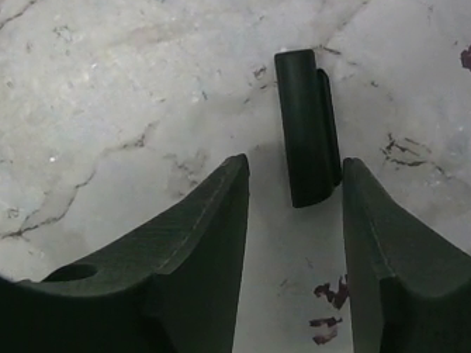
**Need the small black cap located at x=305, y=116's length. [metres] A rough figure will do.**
0.04 metres

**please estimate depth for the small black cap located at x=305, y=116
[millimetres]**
146 millimetres

